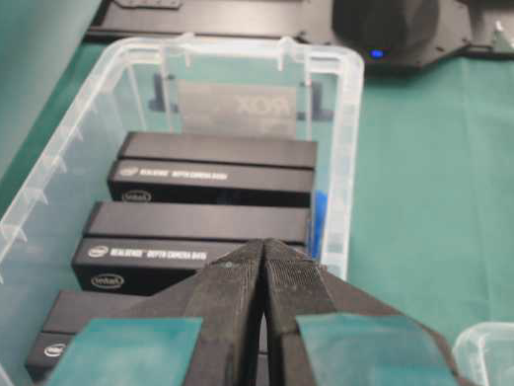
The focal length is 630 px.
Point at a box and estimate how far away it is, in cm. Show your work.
Location: (136, 180)
Endpoints: (108, 180), (312, 186)
Span in pixels = √((312 − 108)² + (186 − 180)²) = 204 px
Physical span ≈ 13.5 cm
Distance = focal length × physical span ÷ span in pixels = 630 × 13.5 ÷ 204 = 41.7 cm
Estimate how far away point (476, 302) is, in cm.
48.0
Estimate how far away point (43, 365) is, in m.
0.323
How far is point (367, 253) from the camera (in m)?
0.517
